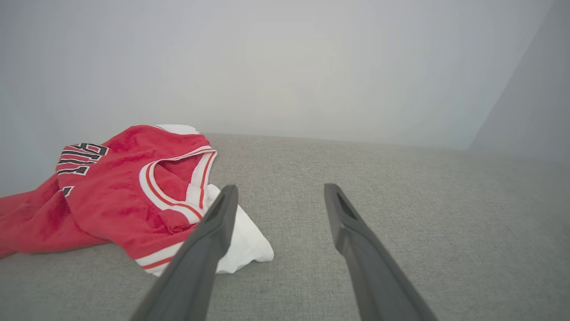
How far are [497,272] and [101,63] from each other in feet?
2.606

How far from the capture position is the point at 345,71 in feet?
1.695

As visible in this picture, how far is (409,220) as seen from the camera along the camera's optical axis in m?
0.256

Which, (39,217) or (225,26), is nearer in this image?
(39,217)

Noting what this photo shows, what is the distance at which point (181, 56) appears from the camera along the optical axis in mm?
498

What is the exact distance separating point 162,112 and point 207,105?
0.129 metres

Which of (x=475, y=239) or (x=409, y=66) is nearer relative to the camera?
(x=475, y=239)

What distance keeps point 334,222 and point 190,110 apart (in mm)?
575

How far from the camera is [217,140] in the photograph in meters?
0.387

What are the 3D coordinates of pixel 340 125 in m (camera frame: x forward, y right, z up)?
(0.601, 0.157, 0.080)

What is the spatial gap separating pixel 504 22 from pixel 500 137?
36.9 cm

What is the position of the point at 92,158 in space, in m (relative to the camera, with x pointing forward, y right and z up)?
(0.276, -0.247, -0.004)

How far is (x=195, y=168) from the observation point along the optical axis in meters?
0.313

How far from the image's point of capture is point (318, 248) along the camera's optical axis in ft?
0.728

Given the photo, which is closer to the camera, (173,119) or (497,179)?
(497,179)

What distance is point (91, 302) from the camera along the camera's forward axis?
6.92 inches

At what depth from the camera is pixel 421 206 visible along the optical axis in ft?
0.901

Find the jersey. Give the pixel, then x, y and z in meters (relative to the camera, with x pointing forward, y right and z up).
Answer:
(111, 196), at (0.220, -0.177, -0.042)
